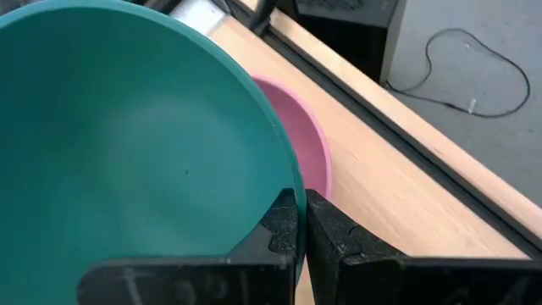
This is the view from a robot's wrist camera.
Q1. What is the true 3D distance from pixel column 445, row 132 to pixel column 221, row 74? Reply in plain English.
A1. Measured in 3D, the distance from pixel column 445, row 132 to pixel column 221, row 74 is 1190 mm.

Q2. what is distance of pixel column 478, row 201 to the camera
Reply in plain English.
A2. The camera sees pixel column 478, row 201 at a depth of 227 mm.

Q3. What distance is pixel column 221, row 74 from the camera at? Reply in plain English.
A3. Pixel column 221, row 74 lies at roughly 107 mm from the camera.

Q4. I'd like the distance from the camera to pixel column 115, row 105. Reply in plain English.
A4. Judging by eye, pixel column 115, row 105 is 127 mm from the camera.

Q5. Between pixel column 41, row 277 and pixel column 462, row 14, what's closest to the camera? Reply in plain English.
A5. Of pixel column 41, row 277 and pixel column 462, row 14, the camera is closer to pixel column 41, row 277.

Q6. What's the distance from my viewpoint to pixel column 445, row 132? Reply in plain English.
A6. Pixel column 445, row 132 has a depth from the camera of 1072 mm.

